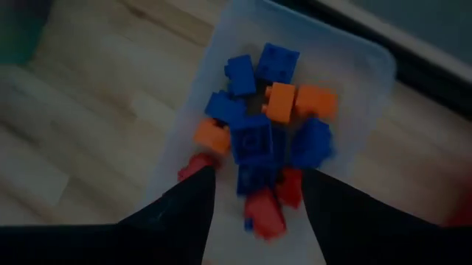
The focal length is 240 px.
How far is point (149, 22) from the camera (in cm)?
24.3
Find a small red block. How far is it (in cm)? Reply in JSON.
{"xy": [289, 188], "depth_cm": 19.9}
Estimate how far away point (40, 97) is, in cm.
25.9
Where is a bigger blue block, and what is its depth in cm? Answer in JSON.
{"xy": [249, 129], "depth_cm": 18.6}
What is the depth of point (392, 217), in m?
0.062
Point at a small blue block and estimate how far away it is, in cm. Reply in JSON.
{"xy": [279, 58], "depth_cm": 20.8}
